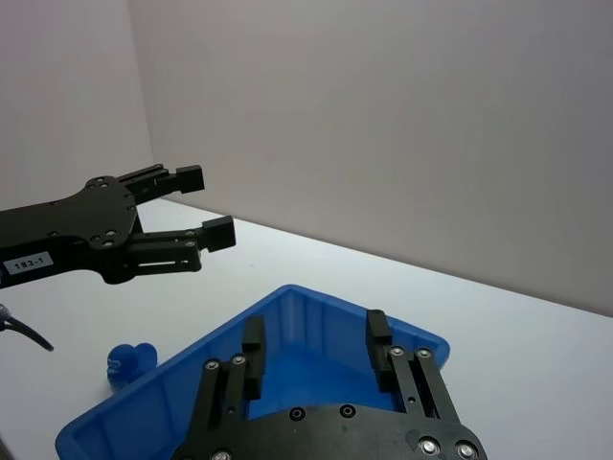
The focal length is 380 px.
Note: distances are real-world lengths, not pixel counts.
The segment joining point (115, 226) and point (72, 99) has a length of 619 mm.
Comparing point (532, 85) with point (72, 99), the object at greater depth is point (72, 99).
Point (488, 351) appears at a camera distance of 403 mm.
Of point (368, 379) and point (512, 172), the camera is closer to point (368, 379).
Of point (115, 226) and point (234, 285), the camera is closer to point (115, 226).
The distance from point (488, 351) to point (368, 379) is 141 mm.
